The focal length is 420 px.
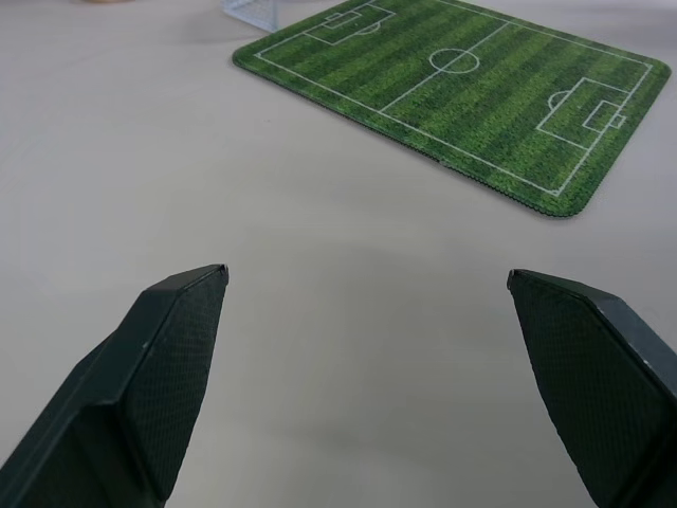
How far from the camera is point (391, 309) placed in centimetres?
15.1

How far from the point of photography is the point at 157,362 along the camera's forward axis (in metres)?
0.064

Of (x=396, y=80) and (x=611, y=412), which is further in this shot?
(x=396, y=80)

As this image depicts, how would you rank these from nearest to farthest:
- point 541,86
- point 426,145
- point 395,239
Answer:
1. point 395,239
2. point 426,145
3. point 541,86

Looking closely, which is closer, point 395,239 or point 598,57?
point 395,239

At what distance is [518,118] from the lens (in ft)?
0.759

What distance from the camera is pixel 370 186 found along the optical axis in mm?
196

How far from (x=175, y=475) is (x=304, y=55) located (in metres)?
0.266

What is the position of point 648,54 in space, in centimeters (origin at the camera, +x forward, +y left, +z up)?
(28.4, -21.4, 13.9)

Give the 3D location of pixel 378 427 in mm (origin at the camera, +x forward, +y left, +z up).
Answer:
(122, -12, -50)

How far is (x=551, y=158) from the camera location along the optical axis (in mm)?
209

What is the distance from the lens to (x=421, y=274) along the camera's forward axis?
0.162m

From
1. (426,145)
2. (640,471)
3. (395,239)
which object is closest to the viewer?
(640,471)

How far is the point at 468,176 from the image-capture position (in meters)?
0.199

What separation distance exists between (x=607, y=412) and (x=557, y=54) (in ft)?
0.958

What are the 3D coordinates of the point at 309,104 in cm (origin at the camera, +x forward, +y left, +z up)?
(24.3, 1.7, 8.8)

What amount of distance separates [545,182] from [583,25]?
0.667 ft

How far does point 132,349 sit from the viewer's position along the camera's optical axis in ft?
0.202

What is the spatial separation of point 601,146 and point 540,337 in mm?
177

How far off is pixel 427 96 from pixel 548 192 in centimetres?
9.4

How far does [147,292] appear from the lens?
7.5cm

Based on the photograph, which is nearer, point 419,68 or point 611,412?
point 611,412

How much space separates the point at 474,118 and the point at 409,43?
0.315 feet
